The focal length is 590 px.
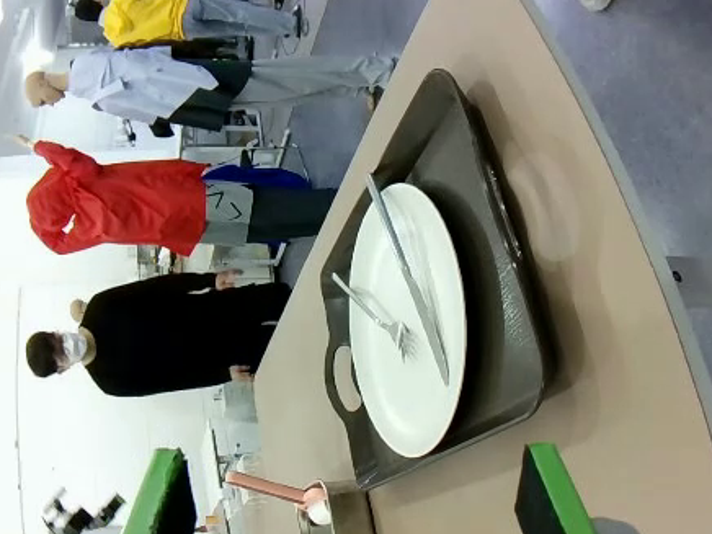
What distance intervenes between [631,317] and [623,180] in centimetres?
8.2

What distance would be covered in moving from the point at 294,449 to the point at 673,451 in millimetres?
850

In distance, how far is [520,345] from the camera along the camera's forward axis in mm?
408

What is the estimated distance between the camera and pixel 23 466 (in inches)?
145.79

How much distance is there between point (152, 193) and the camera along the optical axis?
8.371 ft

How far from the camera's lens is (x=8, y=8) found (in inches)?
153.58

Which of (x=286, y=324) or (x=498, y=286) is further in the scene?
(x=286, y=324)

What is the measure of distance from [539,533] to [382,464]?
55.7cm

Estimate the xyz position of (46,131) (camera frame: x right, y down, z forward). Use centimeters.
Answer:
(-257.2, -116.0, 440.6)

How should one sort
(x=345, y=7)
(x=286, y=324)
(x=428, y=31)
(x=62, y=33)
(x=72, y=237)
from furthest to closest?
(x=62, y=33) → (x=345, y=7) → (x=72, y=237) → (x=286, y=324) → (x=428, y=31)

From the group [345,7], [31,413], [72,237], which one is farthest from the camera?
[31,413]

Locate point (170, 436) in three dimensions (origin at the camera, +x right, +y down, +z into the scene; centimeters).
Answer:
(-145.9, 131.3, 436.1)

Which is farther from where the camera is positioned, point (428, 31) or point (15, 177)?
point (15, 177)

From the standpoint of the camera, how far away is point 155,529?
0.106 meters

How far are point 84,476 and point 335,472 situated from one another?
3.862 metres

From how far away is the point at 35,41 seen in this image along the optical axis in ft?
15.095

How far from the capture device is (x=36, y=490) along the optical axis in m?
3.671

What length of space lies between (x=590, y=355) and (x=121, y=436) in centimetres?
444.4

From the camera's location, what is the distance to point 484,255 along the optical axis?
1.490 feet

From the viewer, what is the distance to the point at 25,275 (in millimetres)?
4222

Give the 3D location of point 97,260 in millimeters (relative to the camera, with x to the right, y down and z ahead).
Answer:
(-2152, -76, 4625)

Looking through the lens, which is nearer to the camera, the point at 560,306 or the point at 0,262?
the point at 560,306
